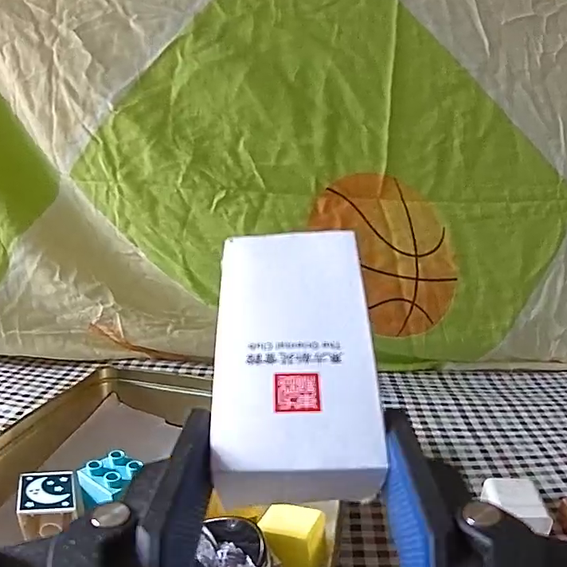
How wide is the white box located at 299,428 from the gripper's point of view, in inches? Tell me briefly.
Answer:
Width-wise, the white box located at 299,428 comes in at 1.5 in.
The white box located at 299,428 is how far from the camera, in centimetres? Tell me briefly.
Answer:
From the viewpoint of this photo, the white box located at 299,428 is 10.7 cm away.
